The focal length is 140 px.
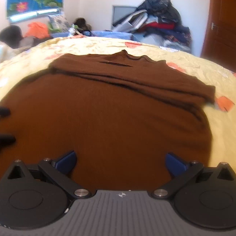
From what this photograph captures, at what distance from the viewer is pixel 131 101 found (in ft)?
0.738

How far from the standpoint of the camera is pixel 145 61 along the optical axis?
390 millimetres

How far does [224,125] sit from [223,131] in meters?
0.020

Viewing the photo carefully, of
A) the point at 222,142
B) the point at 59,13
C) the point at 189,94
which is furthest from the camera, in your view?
the point at 59,13

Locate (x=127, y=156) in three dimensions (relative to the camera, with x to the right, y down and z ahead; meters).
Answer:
(0.011, 0.042, 0.145)

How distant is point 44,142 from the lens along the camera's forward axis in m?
0.156

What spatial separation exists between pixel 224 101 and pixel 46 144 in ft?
1.203

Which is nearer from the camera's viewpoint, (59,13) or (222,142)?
(222,142)

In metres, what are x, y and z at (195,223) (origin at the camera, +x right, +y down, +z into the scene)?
(0.029, 0.039, 0.032)

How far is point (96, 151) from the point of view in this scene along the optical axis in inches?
5.87

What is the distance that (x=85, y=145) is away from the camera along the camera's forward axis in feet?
0.512

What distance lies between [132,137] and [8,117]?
0.734 ft

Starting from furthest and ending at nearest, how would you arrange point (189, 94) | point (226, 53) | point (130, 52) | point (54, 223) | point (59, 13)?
point (59, 13)
point (226, 53)
point (130, 52)
point (189, 94)
point (54, 223)

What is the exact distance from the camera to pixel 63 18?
6.388ft

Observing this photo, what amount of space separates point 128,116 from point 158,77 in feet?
0.523

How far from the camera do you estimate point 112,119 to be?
0.624 ft

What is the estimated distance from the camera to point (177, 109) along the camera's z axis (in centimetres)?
20.9

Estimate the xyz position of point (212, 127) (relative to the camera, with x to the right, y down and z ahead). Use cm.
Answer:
(15.8, 1.5, 18.6)

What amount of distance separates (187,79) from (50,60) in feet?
1.505

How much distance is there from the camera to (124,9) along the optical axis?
76.36 inches

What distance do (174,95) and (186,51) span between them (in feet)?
6.609

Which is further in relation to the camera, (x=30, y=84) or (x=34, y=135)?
(x=30, y=84)
